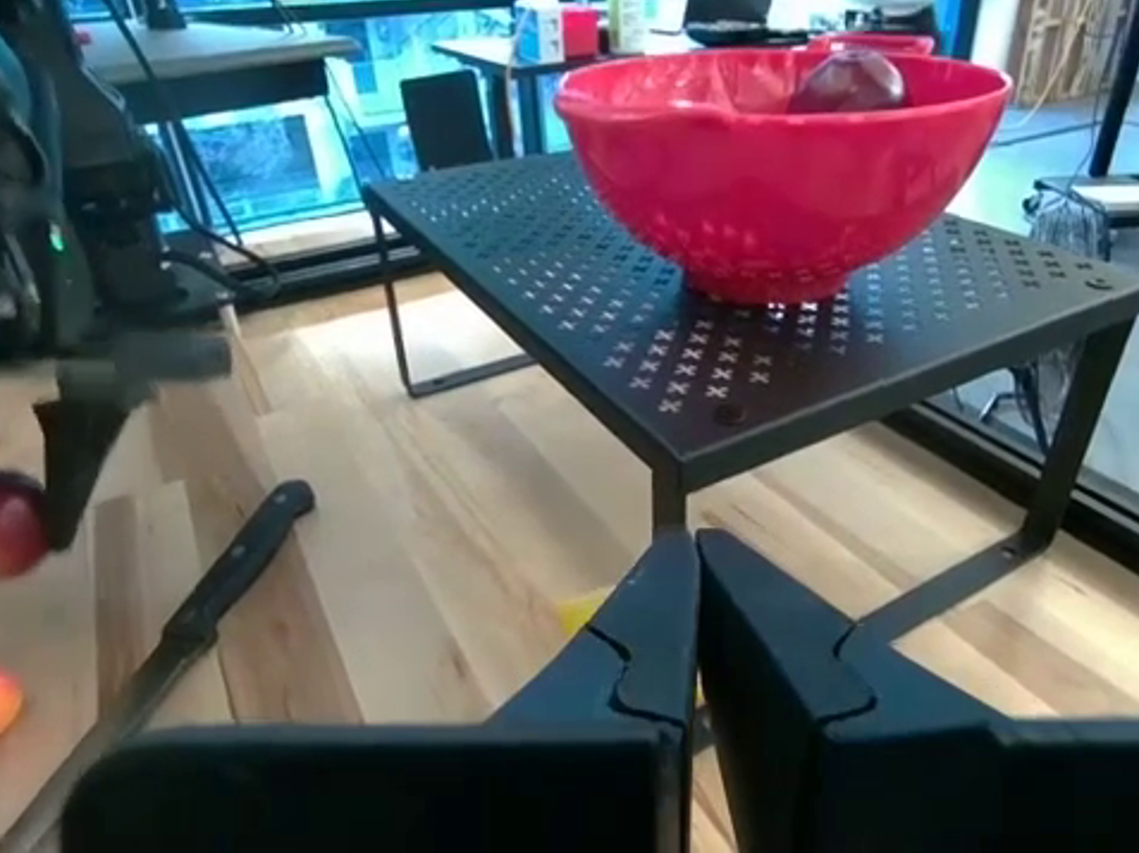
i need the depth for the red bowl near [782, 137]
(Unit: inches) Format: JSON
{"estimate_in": 8.1}

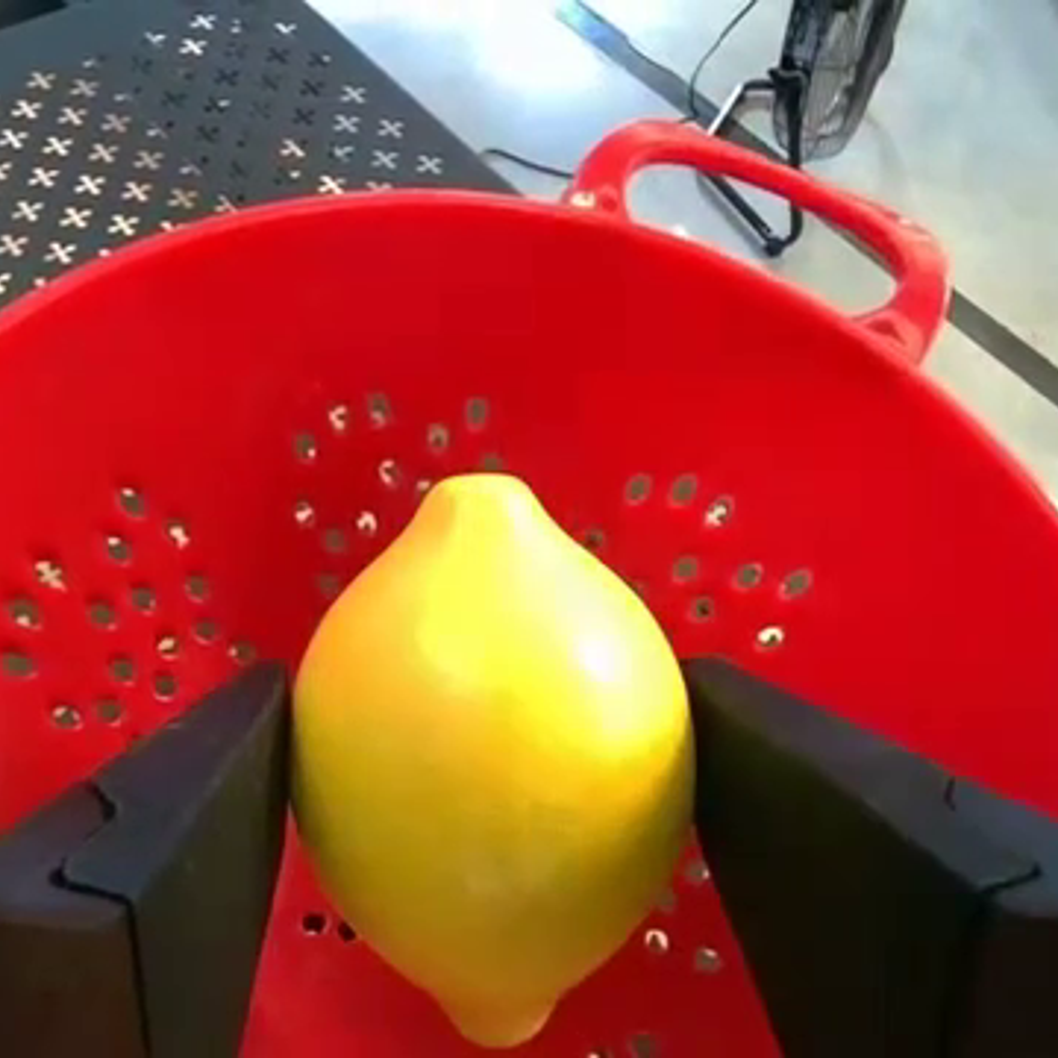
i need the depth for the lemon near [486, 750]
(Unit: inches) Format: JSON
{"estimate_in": 3.6}

